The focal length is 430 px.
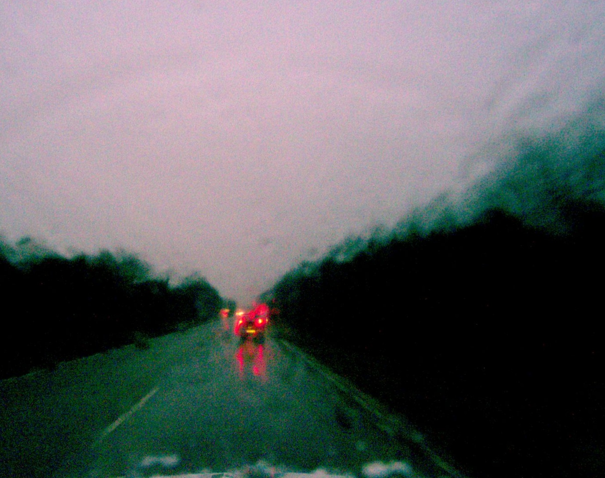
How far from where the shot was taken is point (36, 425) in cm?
511

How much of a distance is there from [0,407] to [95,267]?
2339 centimetres

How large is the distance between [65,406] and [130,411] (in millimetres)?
1199

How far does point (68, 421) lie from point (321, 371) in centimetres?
680

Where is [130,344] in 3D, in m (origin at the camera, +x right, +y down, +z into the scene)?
(-8.58, 5.13, 19.71)

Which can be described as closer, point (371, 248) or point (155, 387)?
point (155, 387)

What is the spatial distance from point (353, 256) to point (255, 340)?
7379mm

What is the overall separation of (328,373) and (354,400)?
305 cm

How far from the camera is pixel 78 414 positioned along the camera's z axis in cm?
570

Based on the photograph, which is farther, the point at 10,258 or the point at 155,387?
the point at 10,258

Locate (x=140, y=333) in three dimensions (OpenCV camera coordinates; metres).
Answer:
(-13.25, 7.50, 32.59)

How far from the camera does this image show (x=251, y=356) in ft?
76.8

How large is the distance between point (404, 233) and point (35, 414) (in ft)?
72.0

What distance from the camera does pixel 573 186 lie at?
11.6m

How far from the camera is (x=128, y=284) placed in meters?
35.5

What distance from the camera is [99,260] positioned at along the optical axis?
29.4 meters

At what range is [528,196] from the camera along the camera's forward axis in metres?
13.3

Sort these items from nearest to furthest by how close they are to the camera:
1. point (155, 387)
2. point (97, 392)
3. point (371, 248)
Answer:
point (97, 392)
point (155, 387)
point (371, 248)

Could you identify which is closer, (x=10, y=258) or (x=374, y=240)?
(x=10, y=258)

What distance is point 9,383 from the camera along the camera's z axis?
27.2 ft

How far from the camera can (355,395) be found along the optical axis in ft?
24.8

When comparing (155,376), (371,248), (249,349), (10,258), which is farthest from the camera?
(371,248)

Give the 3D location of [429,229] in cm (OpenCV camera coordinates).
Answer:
(605, -26, 2250)
